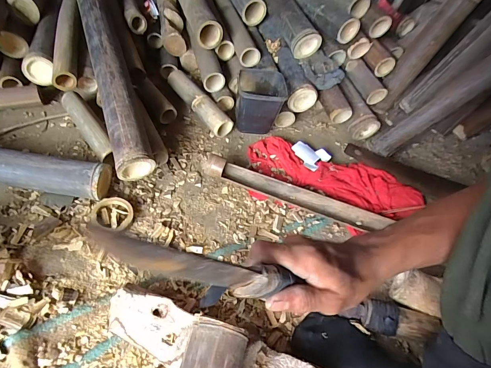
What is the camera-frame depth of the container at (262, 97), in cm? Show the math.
Edge pixels: (262, 68), (262, 134)
True size parallel to the image plane ≈ 16.7 cm
Apparent size = 134 - 68 = 66 px
Focal length ≈ 300 px
Distance = focal length * true size / apparent size = 300 * 16.7 / 66 = 75.9 cm
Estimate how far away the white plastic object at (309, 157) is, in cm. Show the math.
Edge pixels: (294, 143), (318, 167)
True size parallel to the image plane ≈ 8.2 cm
Apparent size = sqrt((318 - 294)^2 + (167 - 143)^2) = 34 px
Distance = focal length * true size / apparent size = 300 * 8.2 / 34 = 72.4 cm
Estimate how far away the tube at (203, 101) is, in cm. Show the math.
Edge pixels: (170, 73), (228, 133)
True size parallel to the image plane ≈ 22.4 cm
Apparent size = sqrt((228 - 170)^2 + (133 - 73)^2) = 83 px
Distance = focal length * true size / apparent size = 300 * 22.4 / 83 = 81.0 cm
